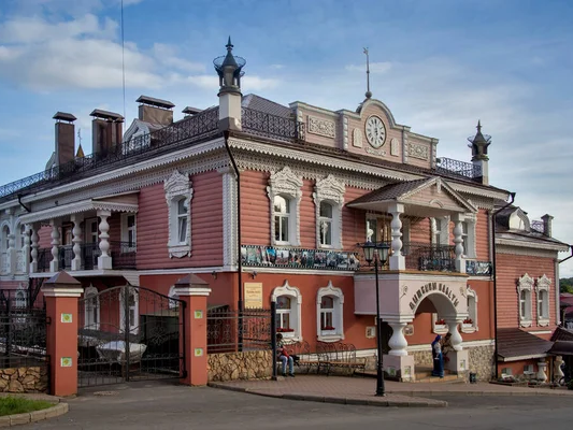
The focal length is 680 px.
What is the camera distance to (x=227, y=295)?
19419mm

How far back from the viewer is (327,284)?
21.6m

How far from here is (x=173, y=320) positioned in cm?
1814

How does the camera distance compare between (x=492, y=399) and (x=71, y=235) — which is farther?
(x=71, y=235)

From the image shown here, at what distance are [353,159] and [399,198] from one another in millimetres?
2145

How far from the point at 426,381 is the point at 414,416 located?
846 cm

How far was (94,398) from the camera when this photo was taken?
14156 millimetres

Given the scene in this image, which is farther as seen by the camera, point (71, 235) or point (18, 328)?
point (71, 235)

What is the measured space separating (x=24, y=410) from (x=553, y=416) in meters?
10.9

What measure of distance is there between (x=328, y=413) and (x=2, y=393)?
6449 millimetres

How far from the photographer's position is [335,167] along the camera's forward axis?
72.4 feet

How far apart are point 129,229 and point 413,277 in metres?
9.96

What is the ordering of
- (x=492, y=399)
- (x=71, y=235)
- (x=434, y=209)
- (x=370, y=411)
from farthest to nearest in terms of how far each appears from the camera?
(x=71, y=235), (x=434, y=209), (x=492, y=399), (x=370, y=411)

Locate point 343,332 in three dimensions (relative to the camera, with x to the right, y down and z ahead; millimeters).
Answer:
(1831, 3783, 21836)

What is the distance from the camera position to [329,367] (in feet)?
66.7

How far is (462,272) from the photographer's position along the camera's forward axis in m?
24.1

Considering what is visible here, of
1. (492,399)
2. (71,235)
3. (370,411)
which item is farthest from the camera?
(71,235)

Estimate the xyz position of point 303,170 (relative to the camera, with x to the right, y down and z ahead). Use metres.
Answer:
(0.54, -1.41, 21.40)

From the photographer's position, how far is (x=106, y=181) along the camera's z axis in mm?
24456

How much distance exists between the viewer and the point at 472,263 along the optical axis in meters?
27.5

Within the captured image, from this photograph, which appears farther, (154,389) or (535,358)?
(535,358)

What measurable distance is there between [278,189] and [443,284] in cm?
656

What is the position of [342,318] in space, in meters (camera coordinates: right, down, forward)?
(1.80, 3.34, 21.87)
